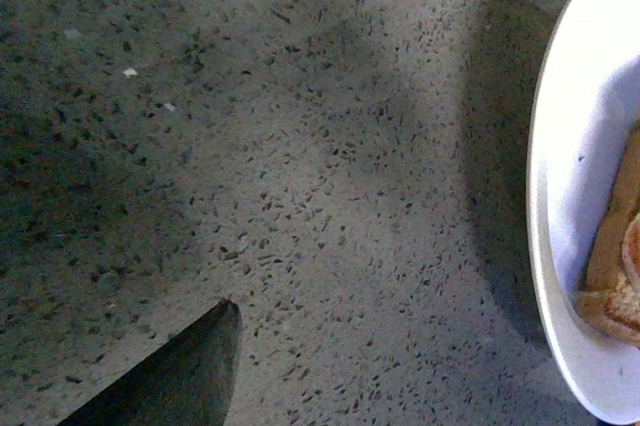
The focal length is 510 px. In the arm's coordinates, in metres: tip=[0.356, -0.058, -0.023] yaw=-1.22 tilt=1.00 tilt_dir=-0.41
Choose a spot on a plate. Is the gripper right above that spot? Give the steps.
Plate: at (632, 39)
Where the gripper would land: (297, 308)
Gap right in the picture ≈ 0.150 m
Gap up in the picture ≈ 0.119 m
Picture right, in the arm's axes = (cos(yaw), sin(yaw)) = (cos(-1.22), sin(-1.22)) = (0.344, -0.939)
Picture up, in the arm's axes = (-sin(yaw), cos(yaw)) = (0.939, 0.344)
Move = gap right × picture right + gap up × picture up = 0.150 × (0.344, -0.939) + 0.119 × (0.939, 0.344) = (0.163, -0.100) m
Goal = tip + move = (0.356, -0.058) + (0.163, -0.100) = (0.519, -0.158) m
Distance to move = √(0.163² + (-0.100)²) = 0.191 m
Lined up (within 0.02 m)? 0.191 ≥ 0.02, so no
